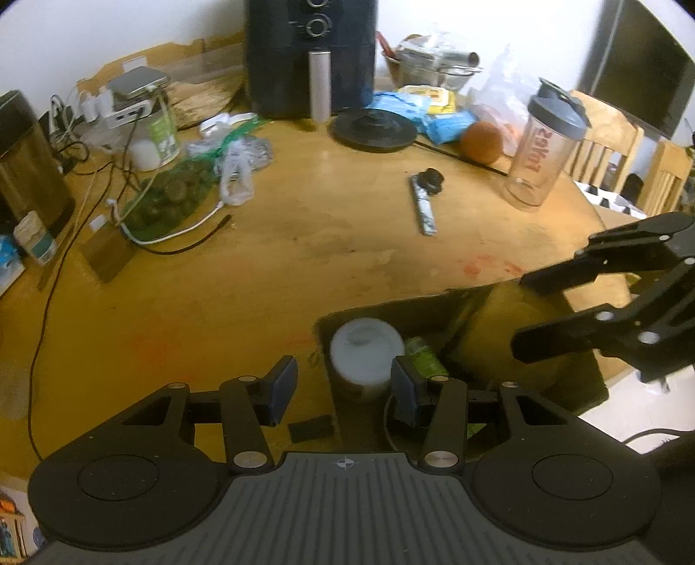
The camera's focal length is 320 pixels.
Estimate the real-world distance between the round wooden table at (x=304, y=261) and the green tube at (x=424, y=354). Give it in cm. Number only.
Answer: 17.1
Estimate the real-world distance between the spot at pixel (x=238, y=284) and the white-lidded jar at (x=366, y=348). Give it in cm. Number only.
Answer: 17.4
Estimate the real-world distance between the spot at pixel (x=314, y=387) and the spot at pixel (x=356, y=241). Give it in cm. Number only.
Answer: 18.1
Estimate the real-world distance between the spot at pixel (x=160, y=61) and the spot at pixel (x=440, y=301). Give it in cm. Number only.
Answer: 91.7
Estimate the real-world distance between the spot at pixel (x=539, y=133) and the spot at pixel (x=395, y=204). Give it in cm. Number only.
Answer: 23.1
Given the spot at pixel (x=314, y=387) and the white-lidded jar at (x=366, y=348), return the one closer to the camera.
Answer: white-lidded jar at (x=366, y=348)
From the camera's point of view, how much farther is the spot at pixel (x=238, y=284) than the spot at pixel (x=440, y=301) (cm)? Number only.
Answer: 8.0
